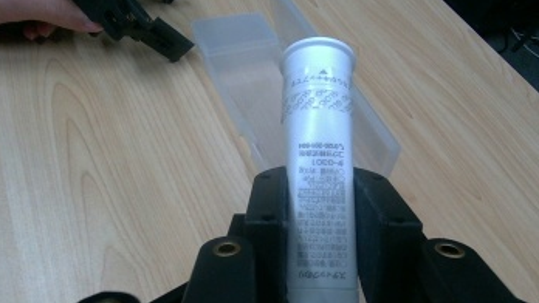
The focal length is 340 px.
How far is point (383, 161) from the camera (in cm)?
19.9
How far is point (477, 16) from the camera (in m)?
1.343
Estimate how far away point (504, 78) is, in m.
0.393
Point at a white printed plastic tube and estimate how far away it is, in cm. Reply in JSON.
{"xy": [318, 59], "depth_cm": 11.2}
